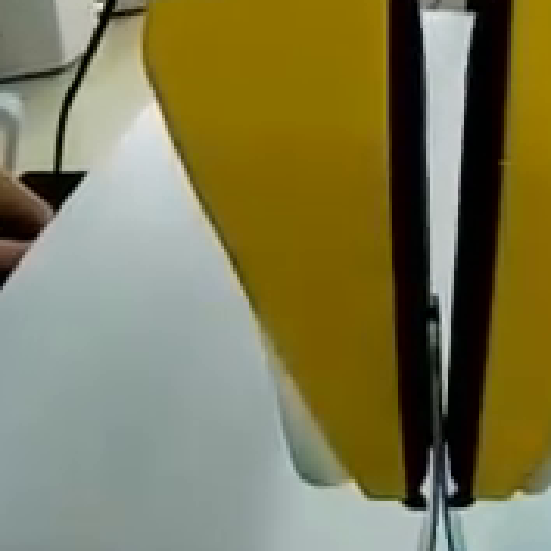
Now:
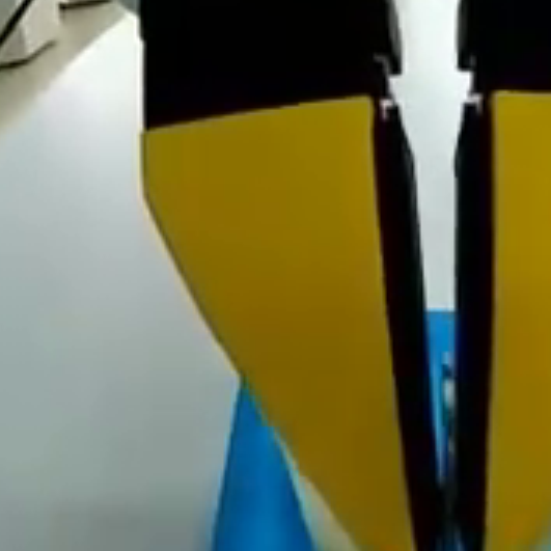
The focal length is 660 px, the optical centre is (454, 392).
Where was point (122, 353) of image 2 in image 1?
hidden
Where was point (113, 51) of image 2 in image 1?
hidden
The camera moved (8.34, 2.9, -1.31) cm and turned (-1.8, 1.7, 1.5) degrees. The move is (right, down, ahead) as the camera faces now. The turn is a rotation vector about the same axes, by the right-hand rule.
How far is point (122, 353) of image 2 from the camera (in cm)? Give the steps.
Same point in image 1: hidden, so can't triangulate
Depth by eye ≈ 22.5 cm
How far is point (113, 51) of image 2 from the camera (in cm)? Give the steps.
Same point in image 1: hidden, so can't triangulate
Depth by eye ≈ 45.8 cm
